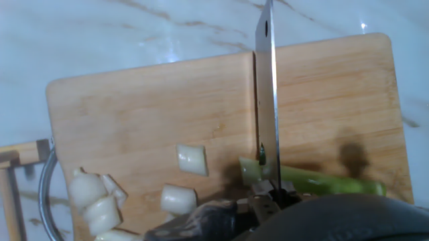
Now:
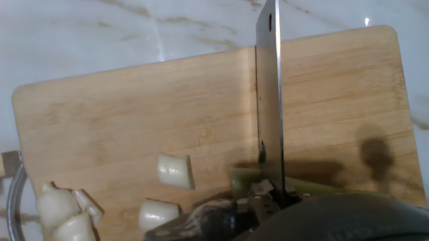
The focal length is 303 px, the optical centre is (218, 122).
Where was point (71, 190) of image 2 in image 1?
[99, 175]
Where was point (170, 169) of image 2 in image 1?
[189, 158]
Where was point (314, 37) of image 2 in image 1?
[318, 42]
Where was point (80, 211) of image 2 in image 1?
[107, 194]
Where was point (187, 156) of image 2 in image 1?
[203, 146]
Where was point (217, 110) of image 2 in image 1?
[230, 106]
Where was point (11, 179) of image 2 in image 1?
[42, 165]
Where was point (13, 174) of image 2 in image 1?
[44, 160]
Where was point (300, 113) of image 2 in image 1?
[304, 110]
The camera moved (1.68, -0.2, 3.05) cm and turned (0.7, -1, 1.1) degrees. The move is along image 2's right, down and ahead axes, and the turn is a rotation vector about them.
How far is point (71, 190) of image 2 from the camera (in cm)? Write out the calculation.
Match in image 1: (99, 175)
Lens distortion: small
Without the rotation = (99, 175) rotated by (-0.7, 1, -1.1) degrees = (106, 181)
Disparity in x = 106 - 71 = 35 px
Pixels from centre = 106 - 218 = -112 px
Depth = (focal length × move right - pixels from centre × move ahead) / disparity = (303 × 1.68 - (-112) × 3.05) / 35 = (509.04 - (-341.6)) / 35 = 850.64 / 35 = 24.3 cm
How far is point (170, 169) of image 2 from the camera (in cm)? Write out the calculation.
Match in image 1: (189, 158)
Lens distortion: small
Without the rotation = (189, 158) rotated by (-0.7, 1, -1.1) degrees = (195, 162)
Disparity in x = 195 - 170 = 25 px
Pixels from centre = 195 - 218 = -23 px
Depth = (focal length × move right - pixels from centre × move ahead) / disparity = (303 × 1.68 - (-23) × 3.05) / 25 = (509.04 - (-70.15)) / 25 = 579.19 / 25 = 23.2 cm
